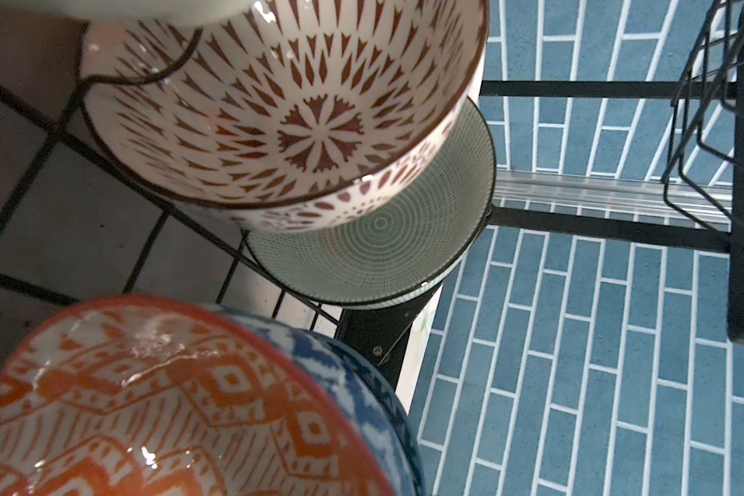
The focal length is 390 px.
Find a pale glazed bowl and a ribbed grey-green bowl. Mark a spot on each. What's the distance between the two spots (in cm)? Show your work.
Pale glazed bowl: pixel (309, 109), depth ≈ 15.8 cm
Ribbed grey-green bowl: pixel (371, 263), depth ≈ 16.9 cm
Offset in the image plane ≈ 6.2 cm
Depth offset = 16.9 − 15.8 = 1.1 cm
Distance = √(offset in the image plane² + depth offset²) = √(6.2² + 1.1²) = 6.3 cm
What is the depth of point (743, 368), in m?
0.496
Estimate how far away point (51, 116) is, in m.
0.118
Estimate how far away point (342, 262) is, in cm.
17.2
